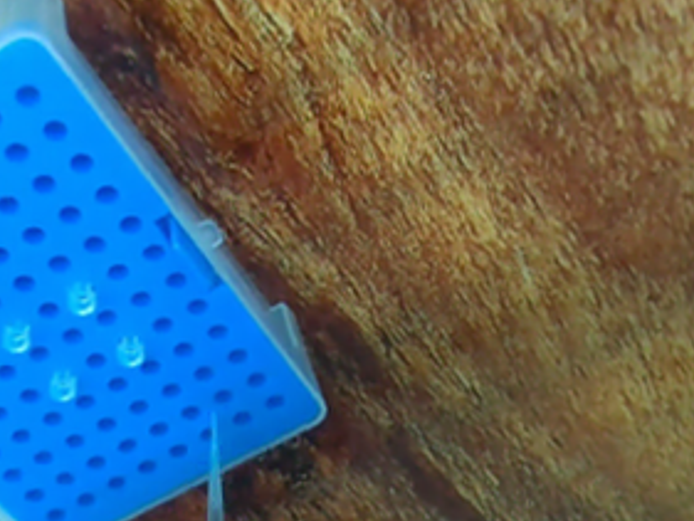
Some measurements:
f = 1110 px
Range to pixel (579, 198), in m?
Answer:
0.292 meters
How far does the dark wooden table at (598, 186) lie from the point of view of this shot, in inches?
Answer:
11.4 inches
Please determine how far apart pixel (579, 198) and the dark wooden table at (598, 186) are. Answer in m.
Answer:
0.006 meters
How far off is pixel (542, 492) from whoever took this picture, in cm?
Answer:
35.7 centimeters
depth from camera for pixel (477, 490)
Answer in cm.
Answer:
35.1 centimeters
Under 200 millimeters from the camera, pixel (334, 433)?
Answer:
no
